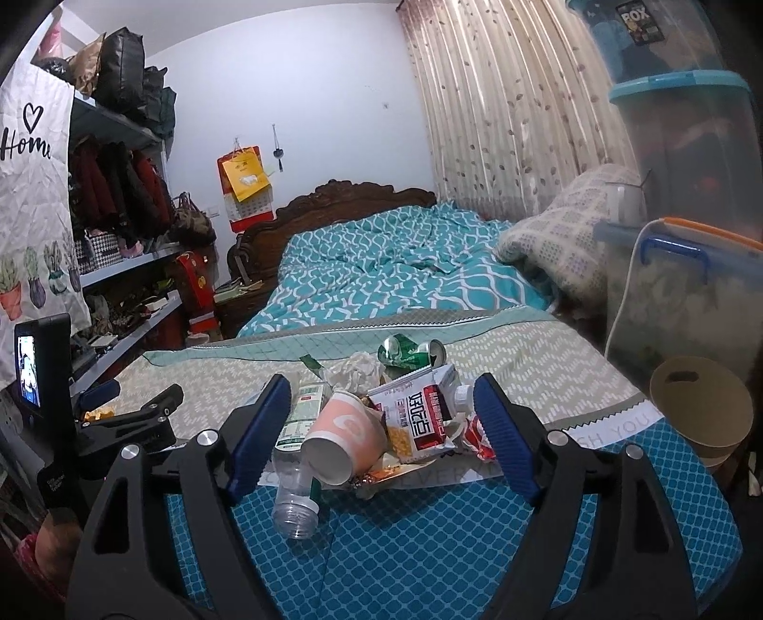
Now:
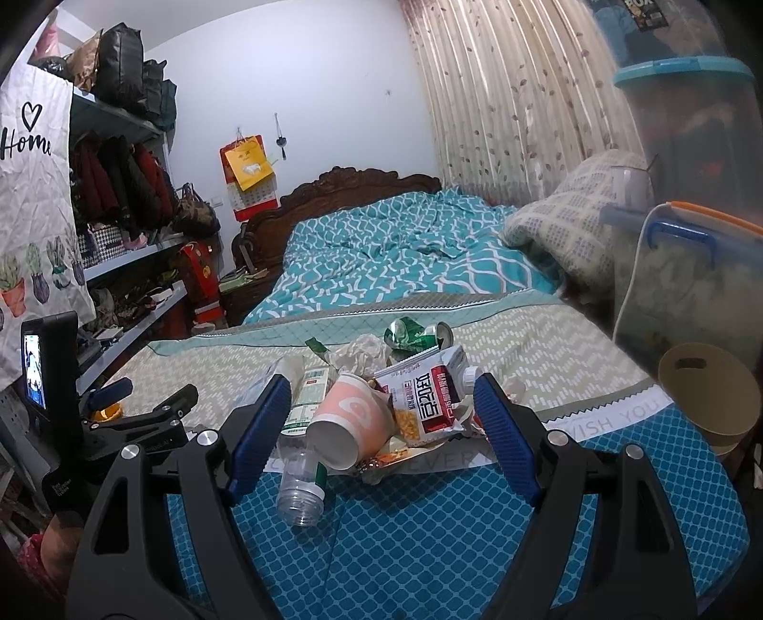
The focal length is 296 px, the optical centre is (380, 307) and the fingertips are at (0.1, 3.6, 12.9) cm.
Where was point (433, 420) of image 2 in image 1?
[425, 437]
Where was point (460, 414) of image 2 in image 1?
[452, 431]
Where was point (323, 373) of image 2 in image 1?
[317, 390]
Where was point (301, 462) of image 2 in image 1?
[296, 477]
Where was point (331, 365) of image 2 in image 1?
[325, 381]
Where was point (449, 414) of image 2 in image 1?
[441, 431]
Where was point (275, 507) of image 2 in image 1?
[270, 520]
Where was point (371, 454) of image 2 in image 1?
[364, 470]
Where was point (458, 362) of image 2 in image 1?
[450, 381]
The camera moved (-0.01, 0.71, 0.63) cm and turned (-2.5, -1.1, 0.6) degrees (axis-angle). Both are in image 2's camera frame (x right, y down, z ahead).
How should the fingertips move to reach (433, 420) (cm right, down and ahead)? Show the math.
Same point in image 1: (425, 437)
Lens distortion: small
Without the rotation = (425, 437) rotated by (2.5, 1.1, -0.6) degrees = (431, 422)
Disparity in x = 431 - 433 = -2 px, too small to triangulate
Estimated depth ≈ 24.4 cm
Right of the camera ≈ 4.7 cm
Down from the camera ≈ 10.0 cm
From the fingertips = (right, down, depth) - fingertips = (4.7, 10.0, 24.4) - (0.1, 3.6, 12.9) = (4.6, 6.4, 11.5) cm
Between the fingers? no
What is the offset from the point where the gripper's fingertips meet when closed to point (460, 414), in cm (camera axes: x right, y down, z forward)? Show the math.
Same point in image 1: (452, 431)
Lens distortion: small
Without the rotation = (452, 431) rotated by (2.5, 1.1, -0.6) degrees = (458, 416)
Disparity in x = 458 - 460 = -2 px, too small to triangulate
Estimated depth ≈ 25.9 cm
Right of the camera ≈ 7.6 cm
Down from the camera ≈ 10.1 cm
From the fingertips = (right, down, depth) - fingertips = (7.6, 10.1, 25.9) - (0.1, 3.6, 12.9) = (7.5, 6.5, 13.0) cm
Between the fingers? no
